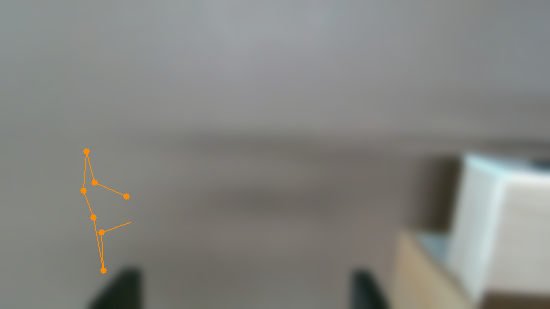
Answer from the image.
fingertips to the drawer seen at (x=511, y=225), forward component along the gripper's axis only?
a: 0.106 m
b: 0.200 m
b: 0.200 m
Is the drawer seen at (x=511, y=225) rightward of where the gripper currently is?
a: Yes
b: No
a: Yes
